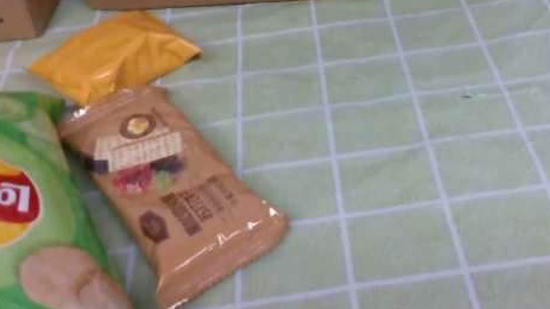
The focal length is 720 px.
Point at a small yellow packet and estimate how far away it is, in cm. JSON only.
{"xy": [132, 49], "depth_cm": 40.8}
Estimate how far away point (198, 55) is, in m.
0.438
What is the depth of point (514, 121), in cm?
37.1
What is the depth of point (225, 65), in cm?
42.8
